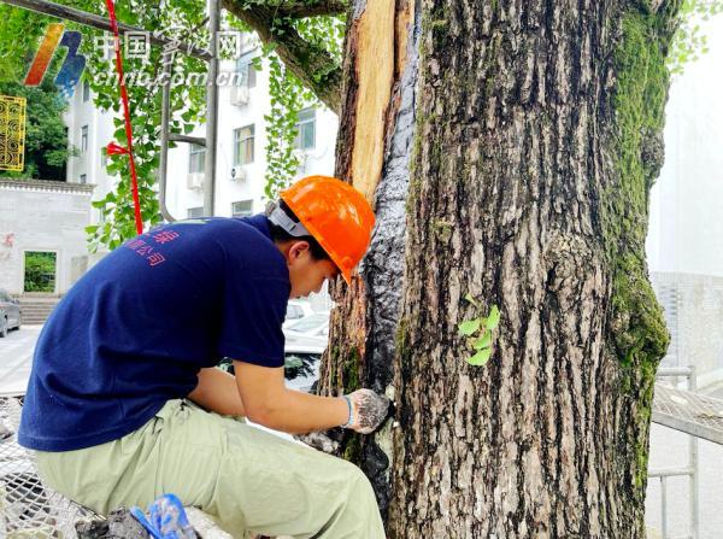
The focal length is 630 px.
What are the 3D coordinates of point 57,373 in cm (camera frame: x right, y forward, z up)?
(-79, 163, -27)

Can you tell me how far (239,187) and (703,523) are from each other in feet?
56.9

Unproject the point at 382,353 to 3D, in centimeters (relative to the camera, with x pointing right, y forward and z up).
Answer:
(7, 205, -28)

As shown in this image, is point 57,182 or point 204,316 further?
point 57,182

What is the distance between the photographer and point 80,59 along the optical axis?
15.0ft

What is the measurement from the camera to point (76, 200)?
28000mm

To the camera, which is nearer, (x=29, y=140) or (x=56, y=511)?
(x=56, y=511)

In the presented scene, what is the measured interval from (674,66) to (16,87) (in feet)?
85.1

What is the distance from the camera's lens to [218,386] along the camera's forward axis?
2049mm

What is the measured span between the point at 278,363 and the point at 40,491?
140 centimetres

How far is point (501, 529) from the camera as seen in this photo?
5.51 feet

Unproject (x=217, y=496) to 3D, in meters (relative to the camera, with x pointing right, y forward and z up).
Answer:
(-0.38, 1.68, -0.60)

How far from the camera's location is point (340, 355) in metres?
2.20

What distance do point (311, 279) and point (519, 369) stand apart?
66cm

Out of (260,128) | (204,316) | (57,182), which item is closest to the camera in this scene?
(204,316)

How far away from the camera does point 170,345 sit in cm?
165

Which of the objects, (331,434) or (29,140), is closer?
(331,434)

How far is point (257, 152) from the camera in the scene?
1991cm

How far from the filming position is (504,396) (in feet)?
5.51

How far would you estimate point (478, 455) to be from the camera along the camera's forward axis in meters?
1.69

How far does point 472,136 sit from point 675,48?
6.35 m

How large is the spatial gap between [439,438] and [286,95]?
5.29 metres

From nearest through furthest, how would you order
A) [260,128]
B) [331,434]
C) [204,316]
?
[204,316], [331,434], [260,128]
